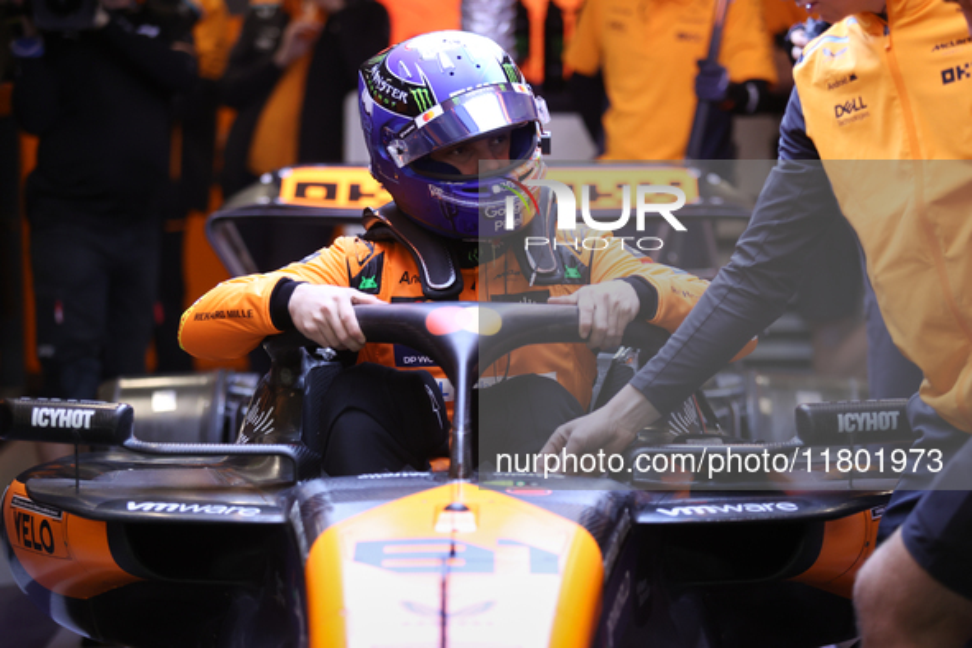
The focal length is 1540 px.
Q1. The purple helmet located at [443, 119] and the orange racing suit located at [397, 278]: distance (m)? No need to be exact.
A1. 0.27 meters

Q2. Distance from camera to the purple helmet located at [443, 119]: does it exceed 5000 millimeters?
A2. no

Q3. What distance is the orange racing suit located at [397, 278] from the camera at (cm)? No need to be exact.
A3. 237 centimeters

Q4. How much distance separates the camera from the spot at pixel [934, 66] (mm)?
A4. 1850 millimeters

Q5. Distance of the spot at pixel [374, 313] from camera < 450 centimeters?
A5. yes

